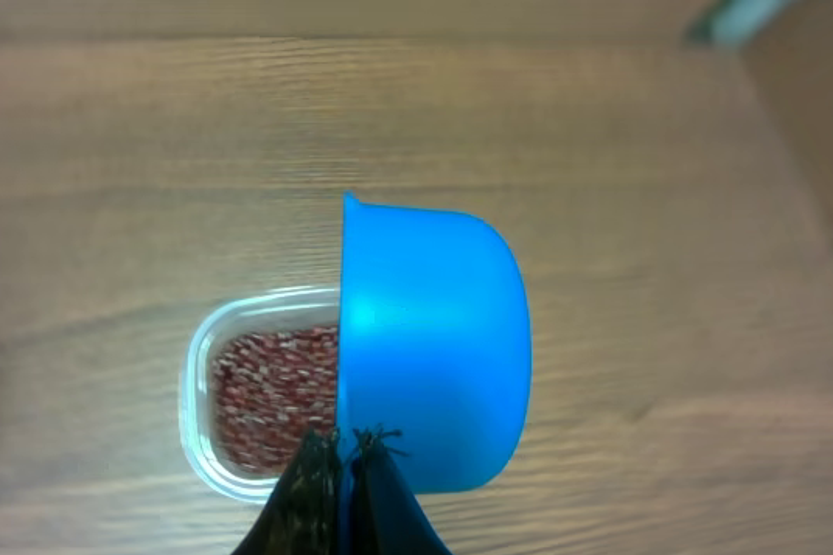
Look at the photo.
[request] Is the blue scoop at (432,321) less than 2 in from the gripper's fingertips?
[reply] yes
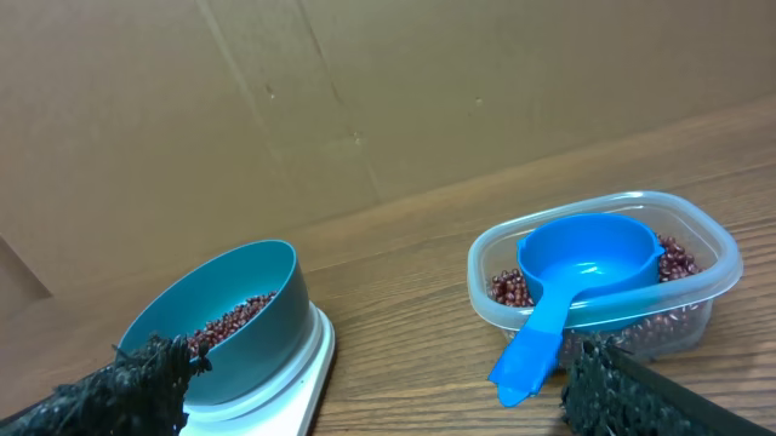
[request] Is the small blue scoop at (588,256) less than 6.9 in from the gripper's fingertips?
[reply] no
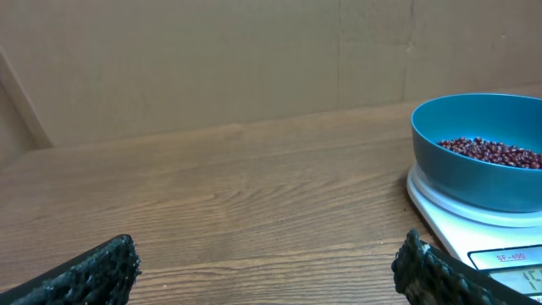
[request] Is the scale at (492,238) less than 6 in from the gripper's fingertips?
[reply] no
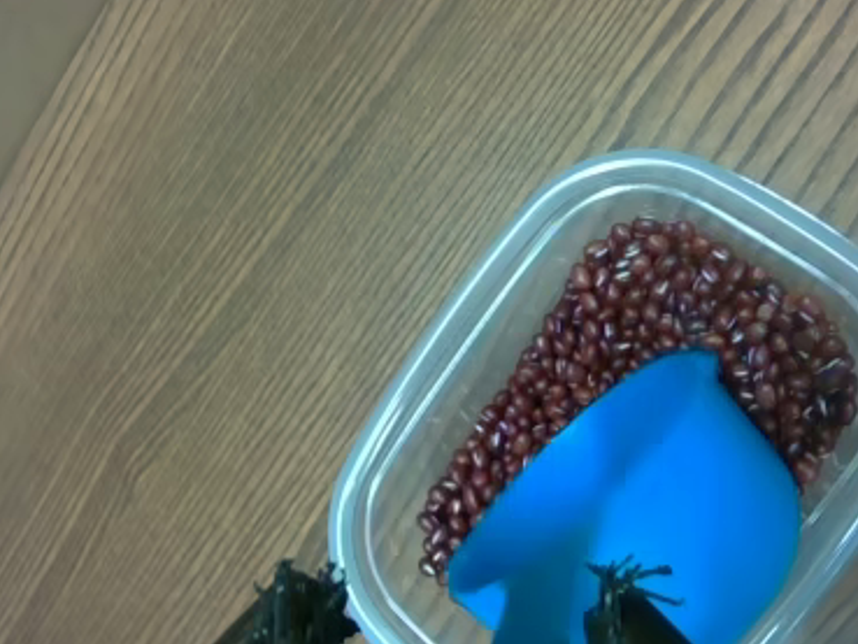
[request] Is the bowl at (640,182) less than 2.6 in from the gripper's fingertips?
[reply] no
